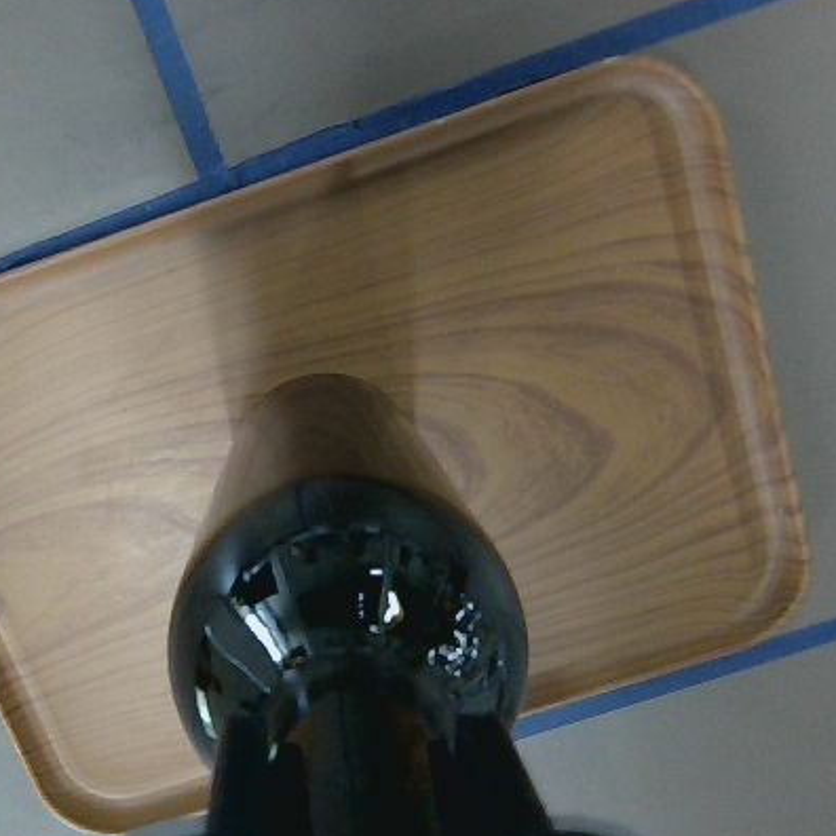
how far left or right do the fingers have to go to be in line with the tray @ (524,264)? 7.1 centimetres to the right or so.
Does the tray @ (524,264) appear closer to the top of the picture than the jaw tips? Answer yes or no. Yes.
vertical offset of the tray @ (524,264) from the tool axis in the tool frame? Go 9.5 centimetres up.
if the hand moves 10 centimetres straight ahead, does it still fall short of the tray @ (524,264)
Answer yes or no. Yes
